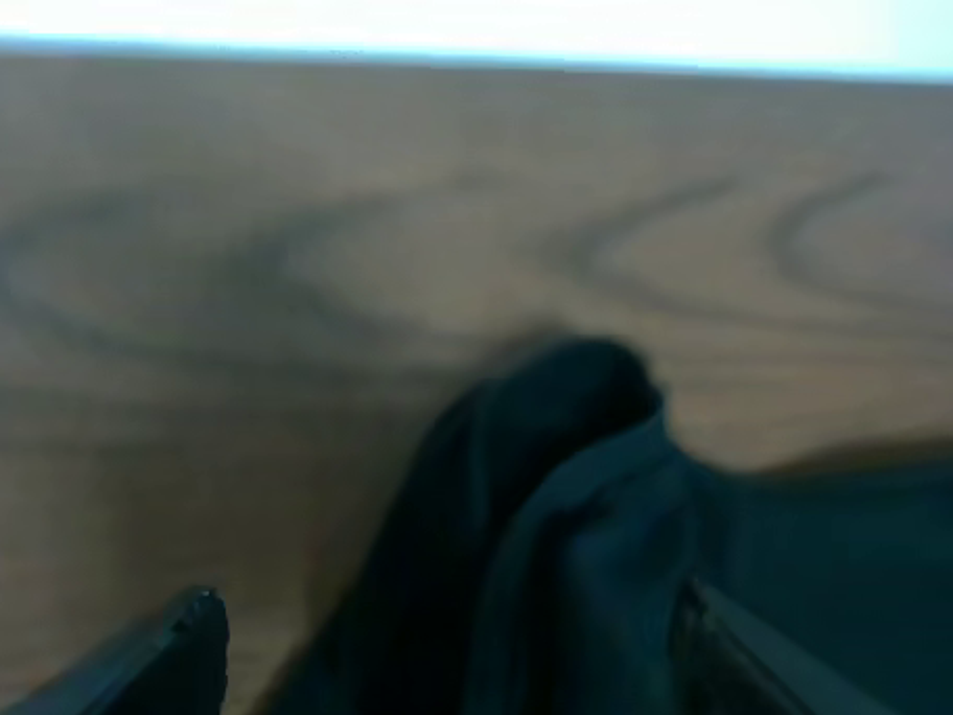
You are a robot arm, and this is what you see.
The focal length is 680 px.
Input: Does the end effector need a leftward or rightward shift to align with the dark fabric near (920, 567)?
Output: right
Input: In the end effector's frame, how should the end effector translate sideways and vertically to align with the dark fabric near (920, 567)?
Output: 158 millimetres to the right, 79 millimetres down.
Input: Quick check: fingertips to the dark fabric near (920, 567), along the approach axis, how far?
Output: 98 millimetres.
